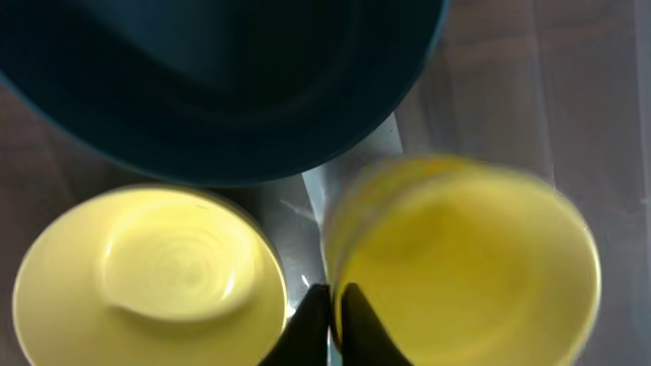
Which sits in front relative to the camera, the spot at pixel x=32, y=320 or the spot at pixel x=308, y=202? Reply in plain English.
In this photo, of the spot at pixel x=32, y=320 and the spot at pixel x=308, y=202, the one closer to the camera is the spot at pixel x=32, y=320.
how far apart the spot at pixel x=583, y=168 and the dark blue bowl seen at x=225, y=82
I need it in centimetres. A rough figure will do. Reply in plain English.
The Euclidean distance from the spot at pixel x=583, y=168 to the dark blue bowl seen at x=225, y=82 measures 28 centimetres.
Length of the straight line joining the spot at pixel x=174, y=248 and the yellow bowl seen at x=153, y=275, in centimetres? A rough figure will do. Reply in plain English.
The spot at pixel x=174, y=248 and the yellow bowl seen at x=153, y=275 sit about 2 centimetres from each other.
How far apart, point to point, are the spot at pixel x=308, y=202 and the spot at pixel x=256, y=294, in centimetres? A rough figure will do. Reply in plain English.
From the spot at pixel x=308, y=202 to the spot at pixel x=256, y=294 it is 7 centimetres.
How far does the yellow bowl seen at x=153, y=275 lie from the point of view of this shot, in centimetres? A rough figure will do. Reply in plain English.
The yellow bowl seen at x=153, y=275 lies at roughly 20 centimetres from the camera.
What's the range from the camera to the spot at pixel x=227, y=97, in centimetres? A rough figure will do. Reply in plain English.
The camera depth at the spot at pixel x=227, y=97 is 18 centimetres.
